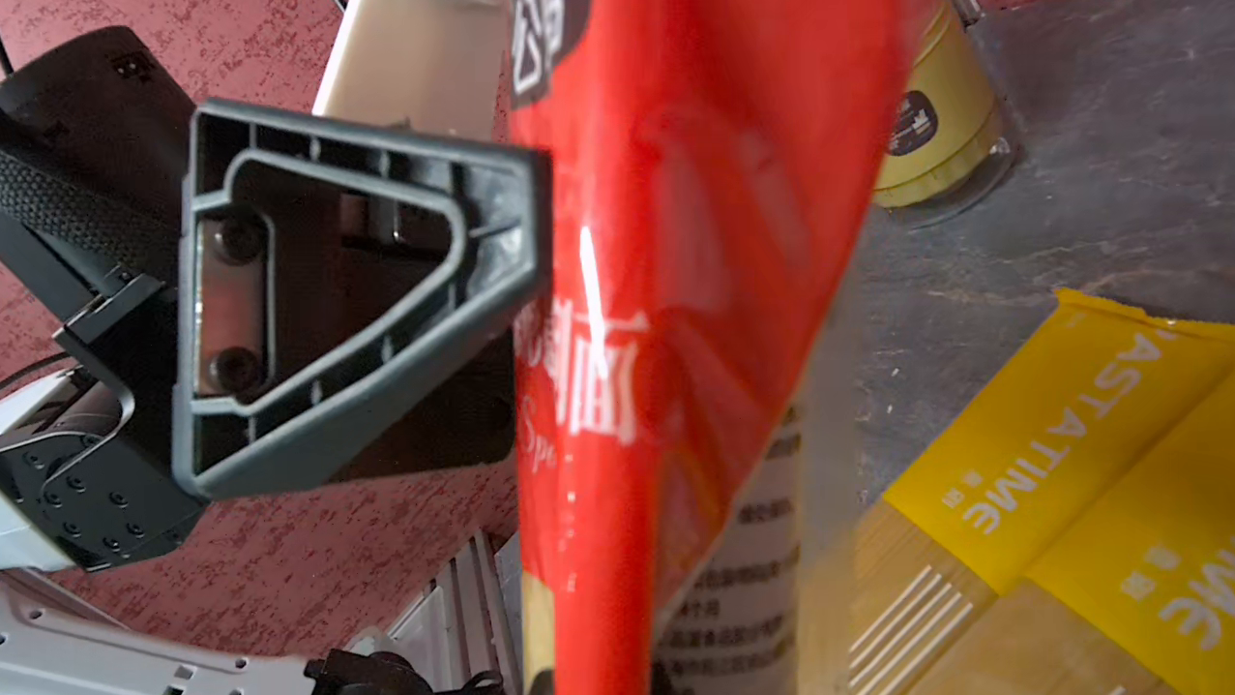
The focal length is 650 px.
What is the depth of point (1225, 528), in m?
0.231
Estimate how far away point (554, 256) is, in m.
0.071
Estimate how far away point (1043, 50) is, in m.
0.541
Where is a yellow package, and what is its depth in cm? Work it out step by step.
Location: (1112, 370)
Edge pixels: (949, 427), (1056, 534)
Size in pixels = √((1056 − 949)² + (534 − 427)²) = 151 px
True size ≈ 7.1 cm
Depth = focal length × true size ÷ size in pixels = 650 × 7.1 ÷ 151 = 30.6 cm
